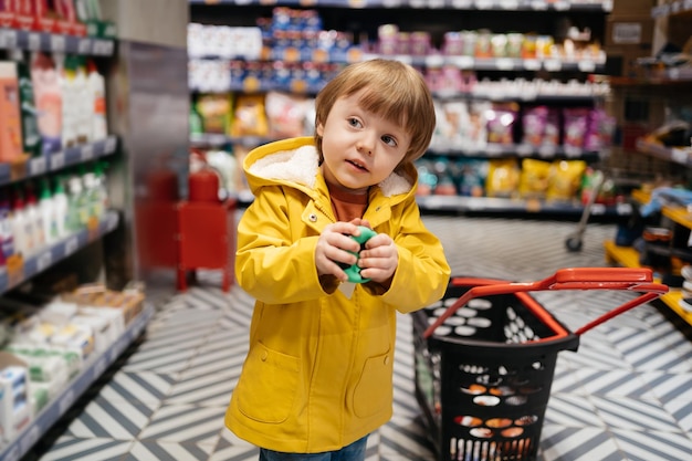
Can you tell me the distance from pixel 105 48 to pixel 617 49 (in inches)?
140

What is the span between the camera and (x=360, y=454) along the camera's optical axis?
1.66 m

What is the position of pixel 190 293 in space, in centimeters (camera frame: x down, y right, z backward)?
(37, -91, -412)

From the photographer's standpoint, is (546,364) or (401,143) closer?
(401,143)

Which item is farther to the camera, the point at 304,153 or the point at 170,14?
the point at 170,14

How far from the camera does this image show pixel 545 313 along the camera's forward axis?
2.30 m

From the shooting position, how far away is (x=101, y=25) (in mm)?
3152

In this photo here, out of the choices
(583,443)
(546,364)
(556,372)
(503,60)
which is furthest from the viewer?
(503,60)

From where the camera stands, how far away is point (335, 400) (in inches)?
58.5

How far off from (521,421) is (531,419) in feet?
0.11

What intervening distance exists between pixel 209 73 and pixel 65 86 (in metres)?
3.69

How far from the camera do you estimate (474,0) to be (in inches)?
243

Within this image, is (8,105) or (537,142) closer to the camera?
(8,105)

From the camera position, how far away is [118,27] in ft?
10.8

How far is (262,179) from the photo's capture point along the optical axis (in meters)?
1.41

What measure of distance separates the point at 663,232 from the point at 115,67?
313cm

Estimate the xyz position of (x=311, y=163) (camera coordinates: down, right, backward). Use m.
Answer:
(-0.14, -0.07, -1.46)

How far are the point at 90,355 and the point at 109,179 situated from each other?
103 centimetres

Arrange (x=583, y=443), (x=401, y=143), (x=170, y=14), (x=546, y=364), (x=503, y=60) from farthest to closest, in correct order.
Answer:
(x=503, y=60)
(x=170, y=14)
(x=583, y=443)
(x=546, y=364)
(x=401, y=143)

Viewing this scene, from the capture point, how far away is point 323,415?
1.48 meters

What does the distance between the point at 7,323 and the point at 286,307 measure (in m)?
1.73

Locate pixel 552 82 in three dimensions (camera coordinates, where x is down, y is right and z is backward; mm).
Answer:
(-1379, 1919, -6523)

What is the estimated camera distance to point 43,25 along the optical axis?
264cm
